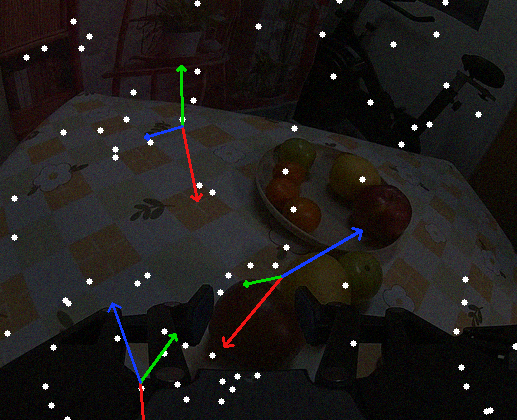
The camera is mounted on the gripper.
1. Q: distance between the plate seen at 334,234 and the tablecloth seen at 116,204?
About 24.1 centimetres
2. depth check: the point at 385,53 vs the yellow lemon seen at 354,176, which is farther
The point at 385,53
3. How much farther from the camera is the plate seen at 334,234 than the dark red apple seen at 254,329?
About 14.7 centimetres
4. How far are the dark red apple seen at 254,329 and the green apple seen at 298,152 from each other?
About 24.2 centimetres
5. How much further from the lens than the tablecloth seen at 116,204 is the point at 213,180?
About 6.0 centimetres
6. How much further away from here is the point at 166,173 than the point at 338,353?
About 25.8 centimetres
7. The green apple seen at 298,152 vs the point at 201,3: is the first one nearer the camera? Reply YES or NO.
YES
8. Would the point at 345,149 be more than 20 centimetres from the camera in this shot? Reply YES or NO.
YES
